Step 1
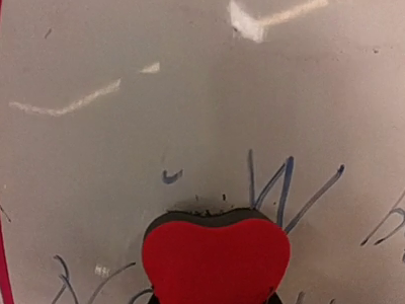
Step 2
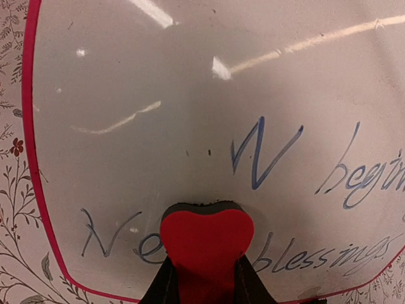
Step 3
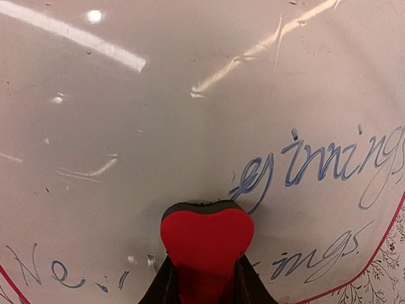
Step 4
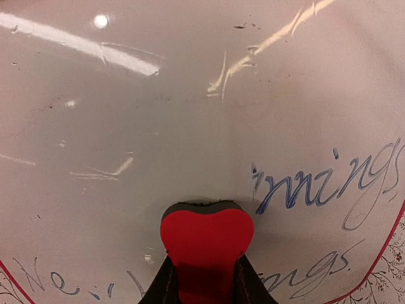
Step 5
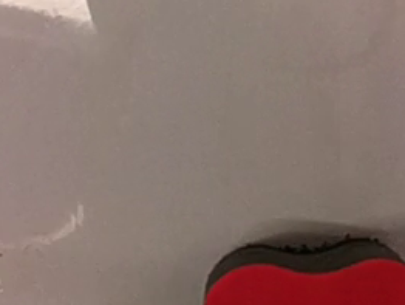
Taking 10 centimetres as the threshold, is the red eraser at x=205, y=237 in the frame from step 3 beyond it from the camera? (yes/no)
No
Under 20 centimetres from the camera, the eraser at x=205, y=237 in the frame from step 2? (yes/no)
Yes
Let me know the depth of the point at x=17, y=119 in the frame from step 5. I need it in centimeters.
8.7 centimetres
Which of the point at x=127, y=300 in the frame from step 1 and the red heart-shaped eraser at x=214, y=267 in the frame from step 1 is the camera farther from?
The point at x=127, y=300 in the frame from step 1
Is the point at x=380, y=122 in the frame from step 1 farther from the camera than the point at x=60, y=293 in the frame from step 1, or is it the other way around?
The point at x=60, y=293 in the frame from step 1
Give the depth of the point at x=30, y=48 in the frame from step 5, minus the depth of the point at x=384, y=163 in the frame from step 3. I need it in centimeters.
-3.2 centimetres
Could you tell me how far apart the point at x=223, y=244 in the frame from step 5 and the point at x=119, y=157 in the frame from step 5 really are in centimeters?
2.5 centimetres
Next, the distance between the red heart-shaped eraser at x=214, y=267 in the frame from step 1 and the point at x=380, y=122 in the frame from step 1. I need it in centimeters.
6.9 centimetres
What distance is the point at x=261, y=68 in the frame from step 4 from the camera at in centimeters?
8.0 centimetres
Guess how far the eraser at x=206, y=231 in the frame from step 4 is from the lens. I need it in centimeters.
8.1 centimetres
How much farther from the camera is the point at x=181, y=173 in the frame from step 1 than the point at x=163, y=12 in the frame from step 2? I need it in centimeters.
4.6 centimetres
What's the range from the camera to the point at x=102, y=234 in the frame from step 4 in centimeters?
10.3 centimetres
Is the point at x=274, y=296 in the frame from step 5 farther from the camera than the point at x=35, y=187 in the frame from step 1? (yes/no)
No
